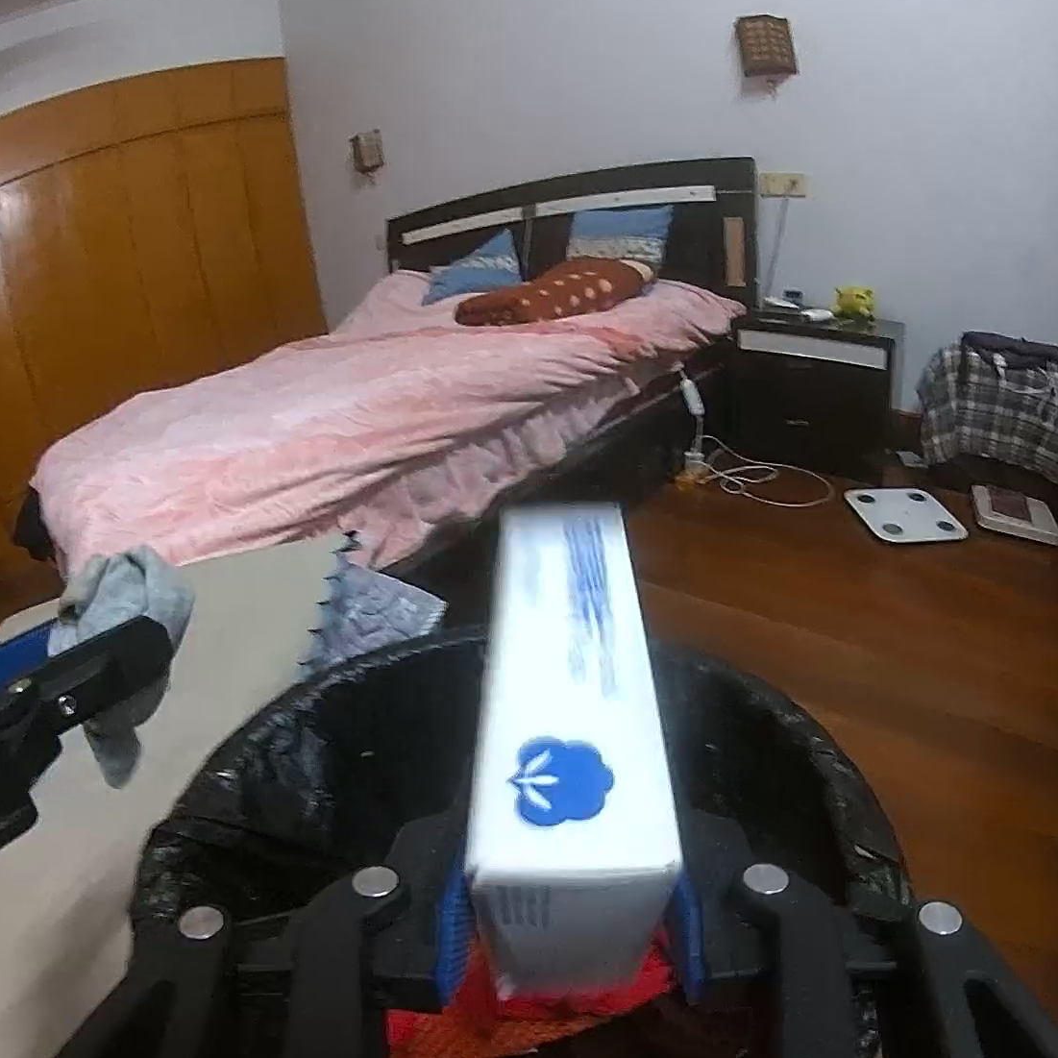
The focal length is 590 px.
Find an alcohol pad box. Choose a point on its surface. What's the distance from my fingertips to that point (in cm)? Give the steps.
Where the fingertips would meet: pixel (572, 781), depth ≈ 12.9 cm
Alcohol pad box: pixel (575, 862), depth ≈ 7.9 cm
Ahead = object depth - fingertip depth = 7.9 - 12.9 = -5.0 cm
Right of the fingertips ≈ 0.0 cm
Down from the fingertips ≈ -0.2 cm
Distance = sqrt(ahead^2 + right^2 + down^2) = sqrt((-5.0)^2 + 0.0^2 + (-0.2)^2) = 5.0 cm
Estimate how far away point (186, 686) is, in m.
0.381
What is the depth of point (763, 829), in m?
0.274
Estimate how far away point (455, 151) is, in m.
2.120
